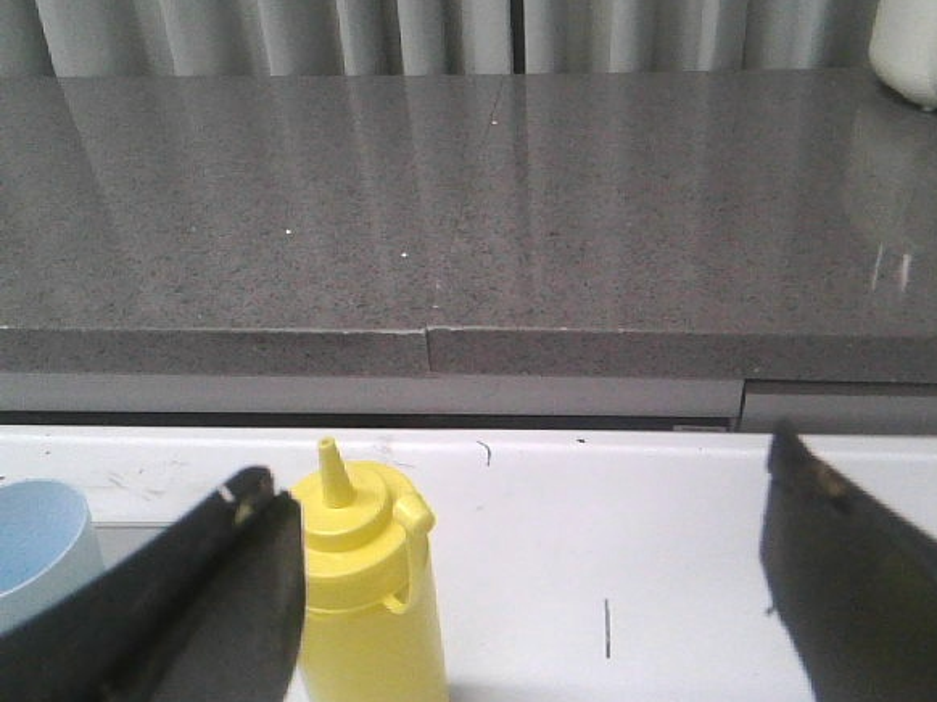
What's the forward offset of the cup at 49,536 from the fingertips along the tool axis?
A: 56.7 centimetres B: 35.9 centimetres C: 22.8 centimetres
Answer: C
remaining end effector advance to the bottle at 371,641?
A: 9.1 centimetres B: 14.7 centimetres
Answer: B
Should the hand be moved left or right to match up with the cup at 49,536?
A: left B: right
Answer: A
What would it take, sideways and vertically, for the arm to point at the bottle at 371,641?
A: 5.9 centimetres to the left; 16.3 centimetres down B: 5.9 centimetres to the right; 16.3 centimetres down C: 5.9 centimetres to the left; 16.3 centimetres up D: 5.9 centimetres to the right; 16.3 centimetres up
Answer: A
Estimate the vertical offset, in the gripper frame, from the end-effector axis to the cup at 49,536.
A: 17.6 centimetres up B: 17.6 centimetres down
Answer: B
